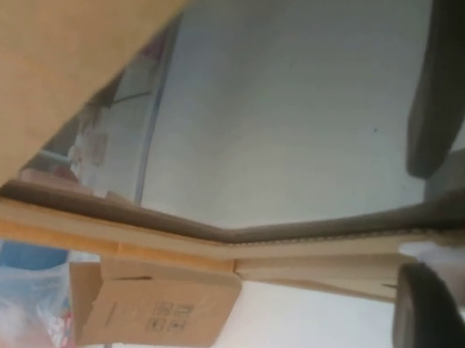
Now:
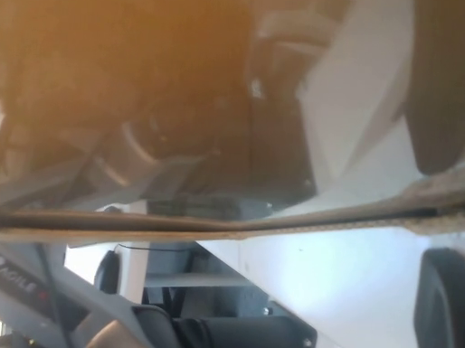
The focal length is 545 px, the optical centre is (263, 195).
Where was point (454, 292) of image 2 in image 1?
on the gripper
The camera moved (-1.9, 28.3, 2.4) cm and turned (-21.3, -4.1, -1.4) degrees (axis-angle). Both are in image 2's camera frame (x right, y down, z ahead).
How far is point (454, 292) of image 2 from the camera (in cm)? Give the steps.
Match in image 1: it moves with the camera, so can't triangulate
Depth by eye: about 9.9 cm
